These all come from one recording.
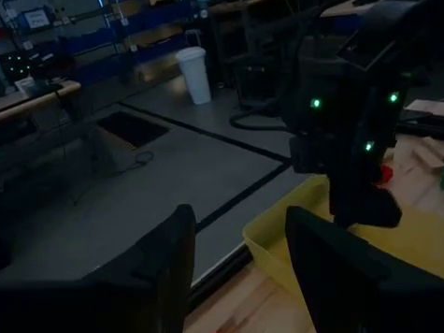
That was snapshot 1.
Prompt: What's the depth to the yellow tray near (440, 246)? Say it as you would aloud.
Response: Forty centimetres

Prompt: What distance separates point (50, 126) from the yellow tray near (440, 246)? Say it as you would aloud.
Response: Two hundred ninety-two centimetres

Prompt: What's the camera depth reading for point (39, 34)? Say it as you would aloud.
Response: Four hundred three centimetres

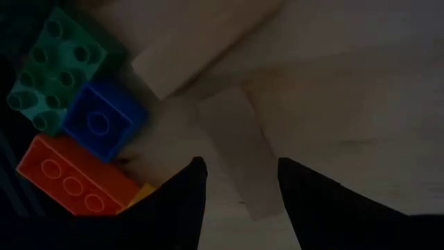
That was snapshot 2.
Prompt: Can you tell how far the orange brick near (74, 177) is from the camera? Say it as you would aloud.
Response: Thirteen centimetres

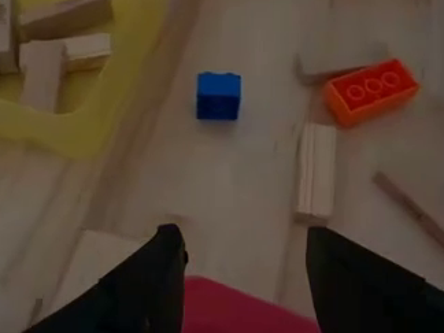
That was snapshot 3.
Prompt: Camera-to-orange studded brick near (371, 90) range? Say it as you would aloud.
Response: Thirty-four centimetres

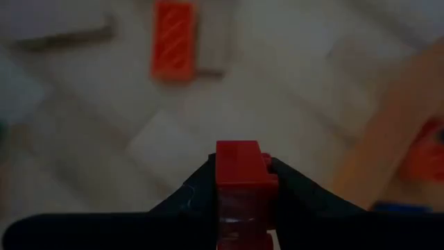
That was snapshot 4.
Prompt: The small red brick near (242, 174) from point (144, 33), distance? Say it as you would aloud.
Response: Eighteen centimetres

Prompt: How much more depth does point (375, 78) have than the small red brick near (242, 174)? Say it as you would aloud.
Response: Fourteen centimetres

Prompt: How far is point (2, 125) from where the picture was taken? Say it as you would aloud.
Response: Eighteen centimetres

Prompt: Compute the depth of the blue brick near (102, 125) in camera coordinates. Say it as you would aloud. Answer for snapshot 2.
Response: Twelve centimetres

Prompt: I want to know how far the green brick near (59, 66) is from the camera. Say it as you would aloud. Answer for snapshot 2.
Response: Eleven centimetres

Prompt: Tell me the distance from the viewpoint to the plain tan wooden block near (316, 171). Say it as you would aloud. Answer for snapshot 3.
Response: Thirty-one centimetres

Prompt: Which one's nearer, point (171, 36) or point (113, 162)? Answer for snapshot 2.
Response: Point (171, 36)

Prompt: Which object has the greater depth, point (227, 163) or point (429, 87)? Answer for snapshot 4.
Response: Point (429, 87)

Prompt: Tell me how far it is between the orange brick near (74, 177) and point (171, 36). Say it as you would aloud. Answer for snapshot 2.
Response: Ten centimetres

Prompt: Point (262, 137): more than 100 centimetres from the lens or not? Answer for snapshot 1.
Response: Yes

